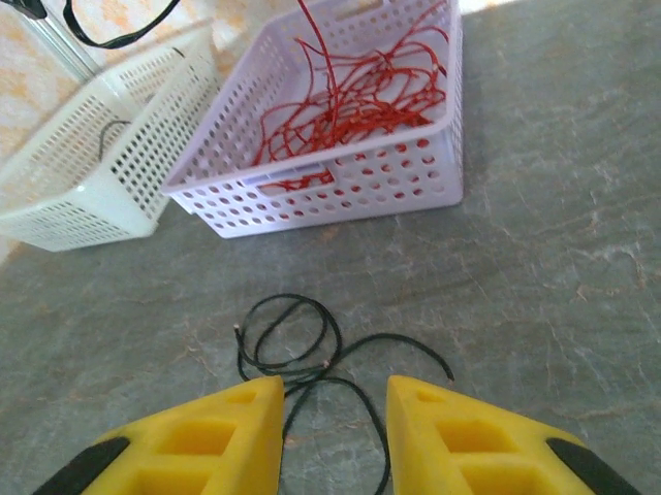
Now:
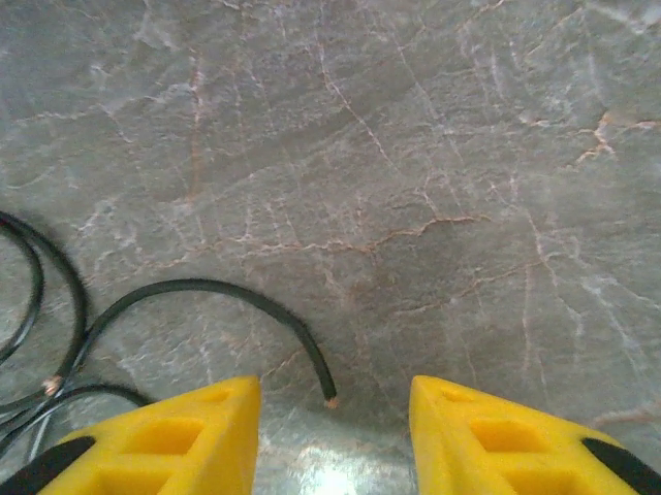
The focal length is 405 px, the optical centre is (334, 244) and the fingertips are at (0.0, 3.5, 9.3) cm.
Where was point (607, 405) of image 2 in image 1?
[591, 407]
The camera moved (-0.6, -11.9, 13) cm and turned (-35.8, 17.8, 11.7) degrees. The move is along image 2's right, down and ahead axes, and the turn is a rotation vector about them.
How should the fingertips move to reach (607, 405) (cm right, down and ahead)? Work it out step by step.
In image 1: (591, 407)
Lens distortion: small
With the camera's turn undone = (591, 407) rotated by (35.8, -17.8, -11.7) degrees = (434, 104)
Disparity in y = 104 - 405 = -301 px
Pixels from centre = 104 - 244 = -140 px
Depth = (focal length × move down - pixels from centre × move ahead) / disparity = (405 × (-11.9) - (-140) × 13) / (-301) = (-4819.5 - (-1820)) / (-301) = -2999.5 / (-301) = 10.0 cm
Right of the camera = (x - centre x) × depth / focal length = (607 - 334) × 10.0 / 405 = 6.7 cm
Down from the camera = (y - centre y) × depth / focal length = (405 - 244) × 10.0 / 405 = 4.0 cm
From the fingertips = (right, down, depth) - fingertips = (6.7, 4.0, 10.0) - (0.0, 3.5, 9.3) = (6.7, 0.5, 0.7) cm
Between the fingers? no
